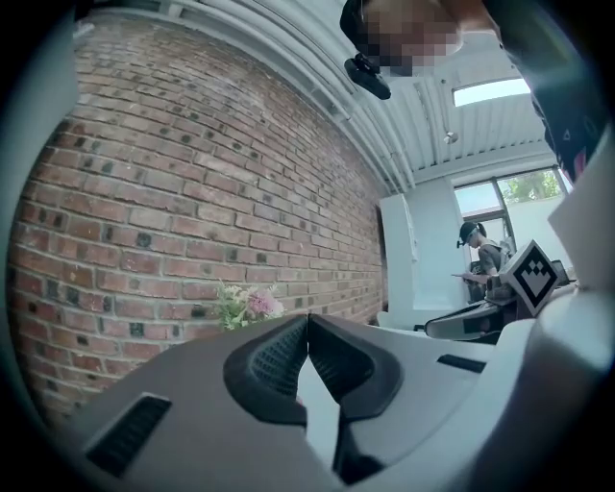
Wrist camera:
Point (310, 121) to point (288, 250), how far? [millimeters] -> about 1035 mm
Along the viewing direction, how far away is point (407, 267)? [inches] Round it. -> about 49 in
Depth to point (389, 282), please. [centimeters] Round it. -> about 135 cm
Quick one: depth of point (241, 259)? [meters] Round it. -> about 0.47 m
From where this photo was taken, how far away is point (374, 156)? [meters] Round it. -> about 1.62 m
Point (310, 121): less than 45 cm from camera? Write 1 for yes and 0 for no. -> 0
